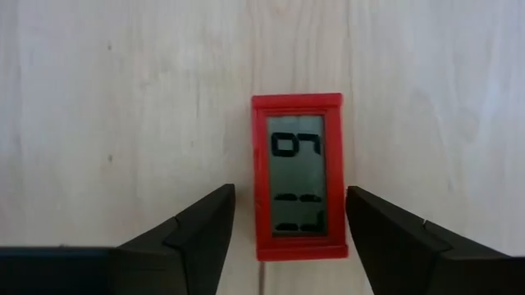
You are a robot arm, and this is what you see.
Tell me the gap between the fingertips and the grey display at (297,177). 12 millimetres
